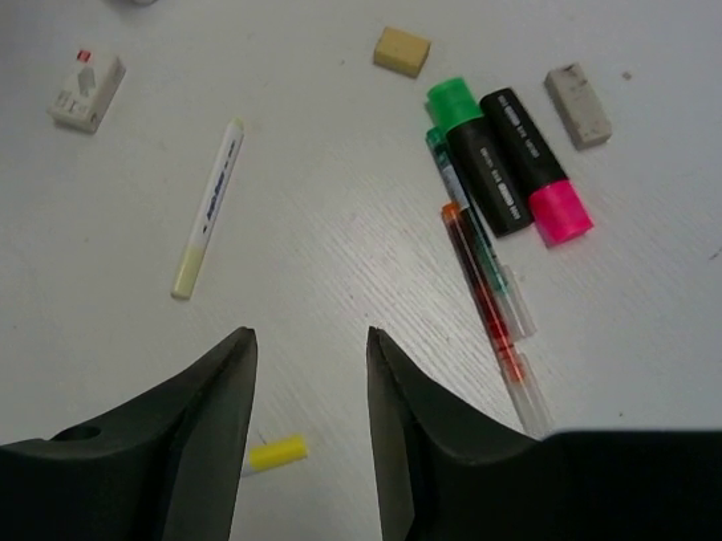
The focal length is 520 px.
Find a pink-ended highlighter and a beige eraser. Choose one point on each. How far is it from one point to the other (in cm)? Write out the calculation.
Pink-ended highlighter: at (560, 215), depth ≈ 30.0 cm
Beige eraser: at (401, 51), depth ≈ 34.1 cm
Gap in the image plane ≈ 14.3 cm
Depth gap = 34.1 - 30.0 = 4.1 cm
Straight-line distance = √(gap in the image plane² + depth gap²) = √(14.3² + 4.1²) = 14.9 cm
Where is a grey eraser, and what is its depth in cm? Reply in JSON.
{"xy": [572, 93], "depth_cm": 32.5}
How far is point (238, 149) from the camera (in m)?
0.343
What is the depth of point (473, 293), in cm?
30.7
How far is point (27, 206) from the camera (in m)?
0.344
